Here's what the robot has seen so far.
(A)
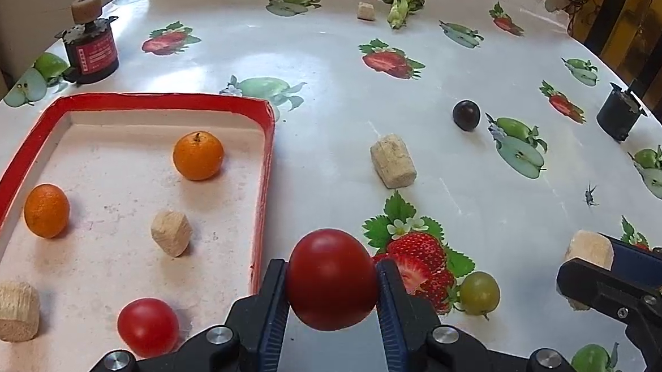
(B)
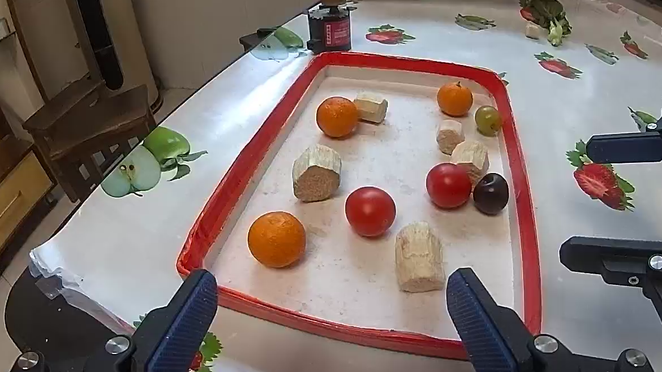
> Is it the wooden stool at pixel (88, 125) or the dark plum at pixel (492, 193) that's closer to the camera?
The dark plum
